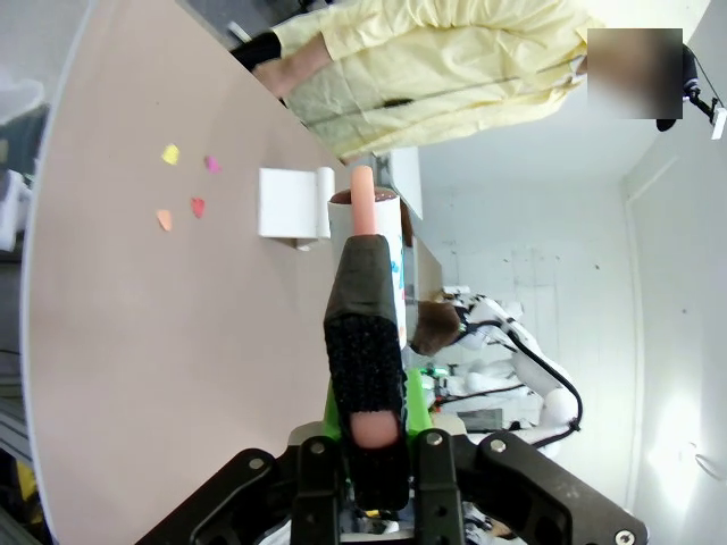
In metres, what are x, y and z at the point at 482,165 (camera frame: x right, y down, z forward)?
(1.021, -1.182, 3.552)

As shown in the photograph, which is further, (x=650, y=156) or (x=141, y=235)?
(x=650, y=156)

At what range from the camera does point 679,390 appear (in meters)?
2.472

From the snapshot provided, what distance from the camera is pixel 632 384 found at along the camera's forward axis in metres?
3.272

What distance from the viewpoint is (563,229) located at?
3.645 meters

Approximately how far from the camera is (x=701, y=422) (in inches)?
82.39

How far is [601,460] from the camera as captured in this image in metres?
3.341

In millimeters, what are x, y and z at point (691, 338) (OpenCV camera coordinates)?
(2304, 325, 2311)

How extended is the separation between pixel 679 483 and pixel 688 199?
6.983 ft

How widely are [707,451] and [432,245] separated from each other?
318.2cm

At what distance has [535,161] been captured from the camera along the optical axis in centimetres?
332.4

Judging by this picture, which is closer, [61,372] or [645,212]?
[61,372]

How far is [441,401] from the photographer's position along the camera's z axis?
2397 millimetres

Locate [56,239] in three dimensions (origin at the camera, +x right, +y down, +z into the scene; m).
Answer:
(-0.259, -0.045, 0.266)

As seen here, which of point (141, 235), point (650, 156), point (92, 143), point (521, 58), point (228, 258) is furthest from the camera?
point (650, 156)

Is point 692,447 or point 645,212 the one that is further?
point 645,212

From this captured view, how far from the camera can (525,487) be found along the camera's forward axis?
0.090 m

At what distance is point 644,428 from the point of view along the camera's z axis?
3085 mm

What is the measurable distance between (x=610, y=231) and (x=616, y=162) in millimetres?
715

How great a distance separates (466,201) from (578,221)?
3.813 ft

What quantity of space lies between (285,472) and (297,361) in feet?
1.912

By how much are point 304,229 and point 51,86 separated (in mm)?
406

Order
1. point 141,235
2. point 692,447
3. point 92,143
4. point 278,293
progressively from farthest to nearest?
1. point 692,447
2. point 278,293
3. point 141,235
4. point 92,143
